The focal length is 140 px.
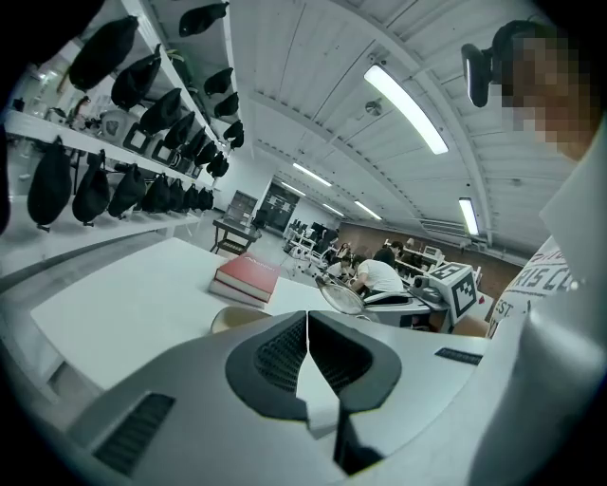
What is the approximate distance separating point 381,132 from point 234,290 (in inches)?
104.89

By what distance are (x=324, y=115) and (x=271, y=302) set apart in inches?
109.43

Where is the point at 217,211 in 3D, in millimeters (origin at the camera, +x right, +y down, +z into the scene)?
(-2968, -1033, 4393)

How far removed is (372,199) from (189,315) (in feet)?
16.320

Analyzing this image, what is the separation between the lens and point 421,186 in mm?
2369

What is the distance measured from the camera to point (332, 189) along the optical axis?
175.73 inches

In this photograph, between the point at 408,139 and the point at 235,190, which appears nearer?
the point at 408,139

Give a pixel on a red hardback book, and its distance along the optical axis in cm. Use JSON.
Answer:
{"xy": [247, 279], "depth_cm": 38.7}

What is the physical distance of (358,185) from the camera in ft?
12.640

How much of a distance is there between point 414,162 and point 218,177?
9.988 ft

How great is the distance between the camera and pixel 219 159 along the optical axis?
48.47 inches

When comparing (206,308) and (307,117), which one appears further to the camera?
(307,117)

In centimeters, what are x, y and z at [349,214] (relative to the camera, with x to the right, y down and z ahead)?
(154.5, -93.9, 472.7)

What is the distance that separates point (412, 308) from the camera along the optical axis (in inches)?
6.32

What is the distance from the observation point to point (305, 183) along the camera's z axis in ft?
14.657

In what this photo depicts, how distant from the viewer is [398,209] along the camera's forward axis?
3.900 metres

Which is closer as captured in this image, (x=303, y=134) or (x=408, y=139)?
(x=408, y=139)

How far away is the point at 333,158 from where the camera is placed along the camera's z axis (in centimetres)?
311.9
